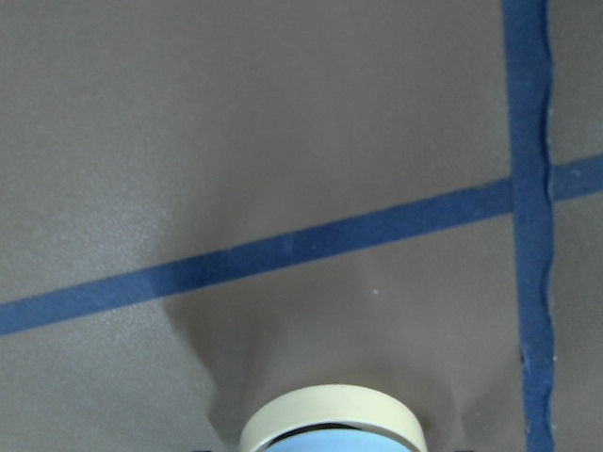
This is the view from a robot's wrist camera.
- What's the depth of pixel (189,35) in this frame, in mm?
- about 101 mm
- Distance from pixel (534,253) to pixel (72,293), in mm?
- about 139 mm
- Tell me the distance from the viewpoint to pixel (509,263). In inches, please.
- about 5.1 in
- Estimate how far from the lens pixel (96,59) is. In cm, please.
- about 10.3 cm
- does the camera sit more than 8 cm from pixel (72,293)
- yes
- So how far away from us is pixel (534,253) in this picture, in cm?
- about 12.9 cm
